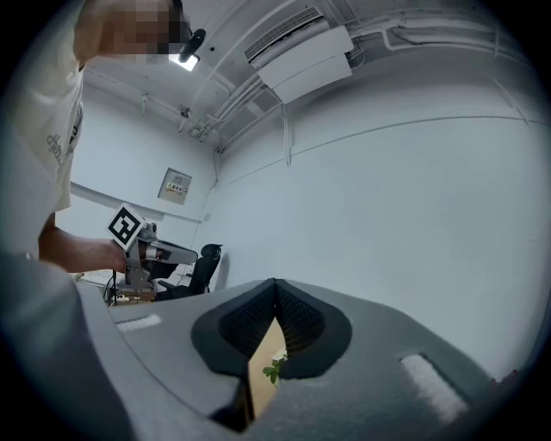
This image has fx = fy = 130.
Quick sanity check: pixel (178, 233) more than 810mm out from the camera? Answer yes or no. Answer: yes
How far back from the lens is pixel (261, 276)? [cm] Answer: 109.2cm
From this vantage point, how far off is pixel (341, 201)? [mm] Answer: 803mm
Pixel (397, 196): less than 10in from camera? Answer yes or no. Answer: no
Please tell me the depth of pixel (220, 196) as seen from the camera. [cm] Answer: 198.3cm
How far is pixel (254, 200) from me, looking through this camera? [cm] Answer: 138.6cm
